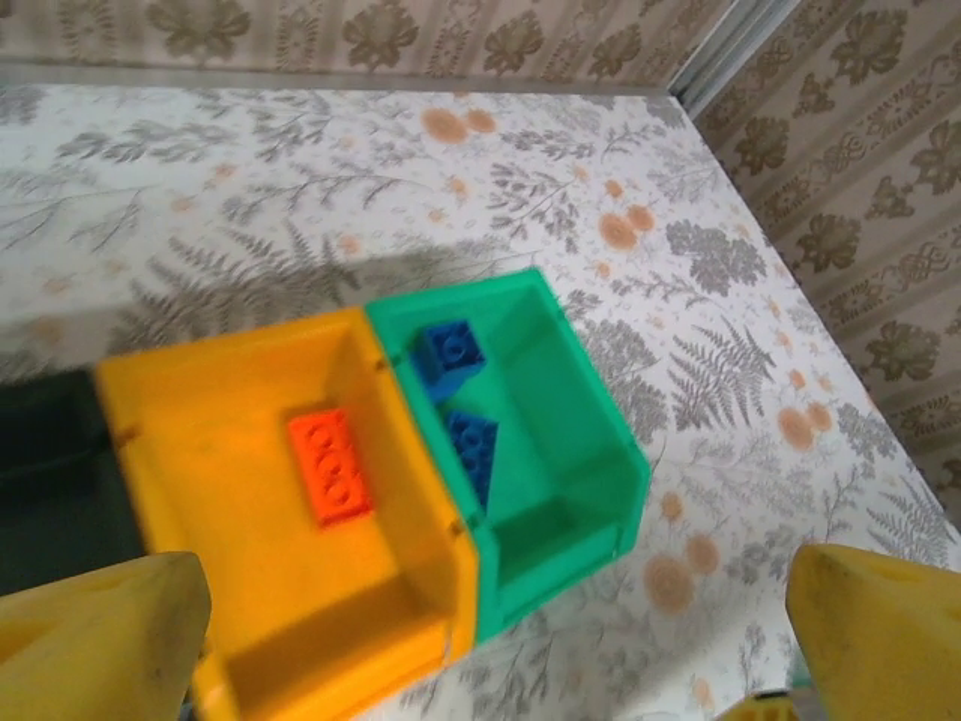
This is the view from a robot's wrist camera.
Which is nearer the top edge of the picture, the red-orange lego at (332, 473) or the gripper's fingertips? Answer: The red-orange lego at (332, 473)
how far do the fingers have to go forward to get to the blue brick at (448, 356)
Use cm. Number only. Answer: 23.7
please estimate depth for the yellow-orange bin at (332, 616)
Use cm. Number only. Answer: 30.1
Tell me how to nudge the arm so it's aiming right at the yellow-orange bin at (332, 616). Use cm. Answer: 8.2 left, then 17.8 down
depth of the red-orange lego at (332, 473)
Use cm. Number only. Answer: 32.5
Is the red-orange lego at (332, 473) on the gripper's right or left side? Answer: left
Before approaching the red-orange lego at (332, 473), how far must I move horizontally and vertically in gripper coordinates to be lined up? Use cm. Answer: 8.8 left, then 12.6 down
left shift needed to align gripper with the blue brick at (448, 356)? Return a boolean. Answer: True
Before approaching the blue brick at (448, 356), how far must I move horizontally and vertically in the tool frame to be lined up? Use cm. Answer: 2.4 left, then 7.4 down
